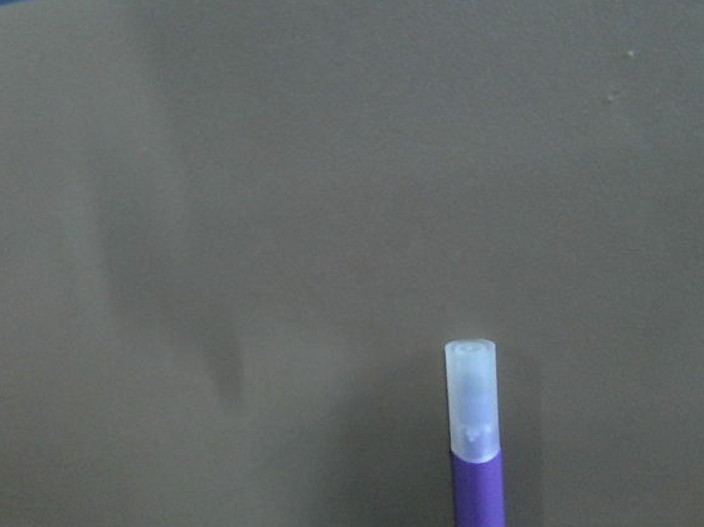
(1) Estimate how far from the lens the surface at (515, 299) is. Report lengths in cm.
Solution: roughly 18 cm
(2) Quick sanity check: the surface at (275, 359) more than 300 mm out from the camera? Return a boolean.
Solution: false
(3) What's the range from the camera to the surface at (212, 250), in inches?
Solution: roughly 8 in
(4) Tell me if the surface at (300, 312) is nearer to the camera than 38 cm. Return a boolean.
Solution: true
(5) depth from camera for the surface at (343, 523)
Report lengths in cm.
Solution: roughly 21 cm
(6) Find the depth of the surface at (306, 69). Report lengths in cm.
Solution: roughly 18 cm
